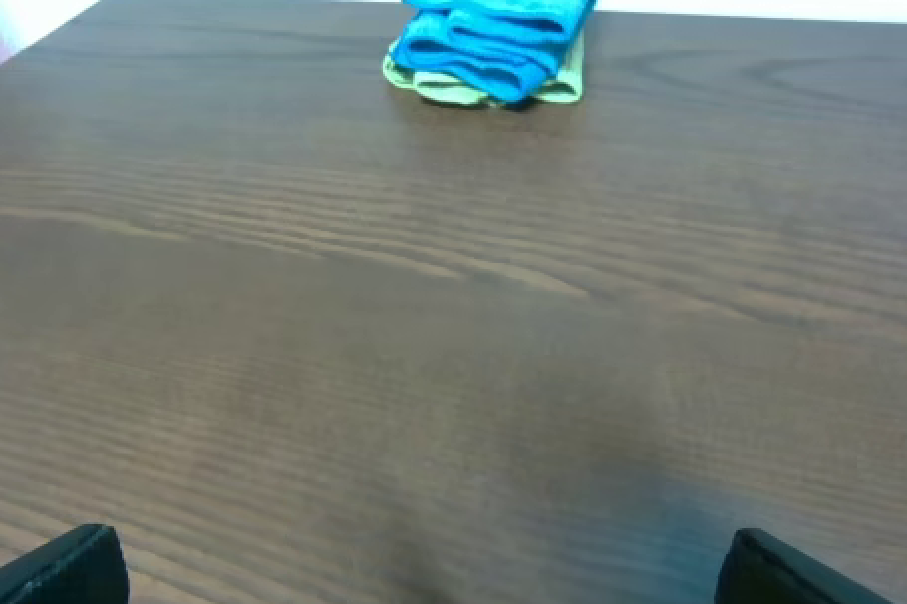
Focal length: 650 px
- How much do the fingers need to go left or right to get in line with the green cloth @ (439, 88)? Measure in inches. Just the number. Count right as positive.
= 0.6
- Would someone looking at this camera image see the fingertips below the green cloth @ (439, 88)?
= yes
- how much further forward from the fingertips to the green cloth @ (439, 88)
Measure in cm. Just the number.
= 39.4
